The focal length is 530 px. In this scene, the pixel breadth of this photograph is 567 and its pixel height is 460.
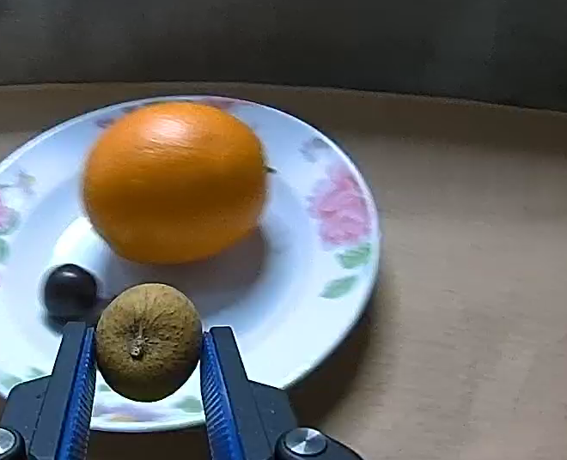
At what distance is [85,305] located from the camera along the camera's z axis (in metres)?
0.195

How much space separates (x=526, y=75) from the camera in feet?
0.880

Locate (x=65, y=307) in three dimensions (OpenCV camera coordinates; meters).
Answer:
(-0.084, 0.031, 0.192)

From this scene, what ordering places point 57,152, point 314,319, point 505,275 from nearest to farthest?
1. point 314,319
2. point 505,275
3. point 57,152

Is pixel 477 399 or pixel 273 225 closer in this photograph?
pixel 477 399

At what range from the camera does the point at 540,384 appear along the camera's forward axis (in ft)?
0.603

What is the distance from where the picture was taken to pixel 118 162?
186mm

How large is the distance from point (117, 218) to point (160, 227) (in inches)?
0.66

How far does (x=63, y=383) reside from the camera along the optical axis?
3.58 inches

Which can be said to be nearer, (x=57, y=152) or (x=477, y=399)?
(x=477, y=399)

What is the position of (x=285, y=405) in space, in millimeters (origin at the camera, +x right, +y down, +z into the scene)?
(2, 32, 95)

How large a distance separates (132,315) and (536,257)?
0.188 m

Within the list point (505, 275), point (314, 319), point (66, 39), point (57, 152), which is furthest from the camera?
point (66, 39)

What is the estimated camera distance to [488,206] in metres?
0.244

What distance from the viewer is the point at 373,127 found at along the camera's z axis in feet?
0.904

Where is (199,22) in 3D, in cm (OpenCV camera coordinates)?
(-4.1, -11.1, 26.6)

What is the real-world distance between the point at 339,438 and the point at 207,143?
0.114 meters

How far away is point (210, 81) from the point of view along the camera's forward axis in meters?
0.294

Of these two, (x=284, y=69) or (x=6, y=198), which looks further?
(x=284, y=69)

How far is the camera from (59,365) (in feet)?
0.317

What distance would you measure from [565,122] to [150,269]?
0.245 meters

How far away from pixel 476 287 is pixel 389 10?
14.2 centimetres

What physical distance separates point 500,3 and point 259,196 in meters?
0.166
